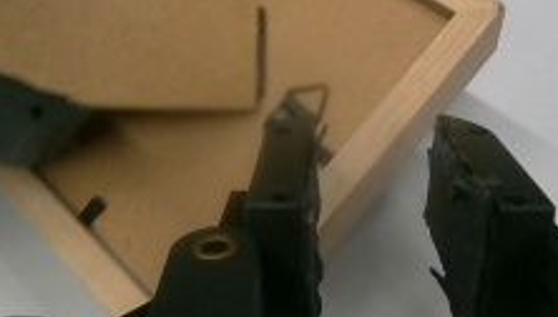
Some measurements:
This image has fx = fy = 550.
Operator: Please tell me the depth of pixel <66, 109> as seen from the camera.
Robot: 12.5 cm.
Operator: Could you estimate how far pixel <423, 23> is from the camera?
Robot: The camera is 14.3 cm from pixel <423, 23>.
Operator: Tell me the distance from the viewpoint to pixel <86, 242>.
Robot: Looks like 13.9 cm.
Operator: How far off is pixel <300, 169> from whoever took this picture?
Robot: Roughly 8.4 cm.
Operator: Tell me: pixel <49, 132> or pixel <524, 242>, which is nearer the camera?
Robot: Going with pixel <524, 242>.
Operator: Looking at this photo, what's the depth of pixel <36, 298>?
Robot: About 16.2 cm.
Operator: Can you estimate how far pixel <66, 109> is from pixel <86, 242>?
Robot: Looks like 3.5 cm.
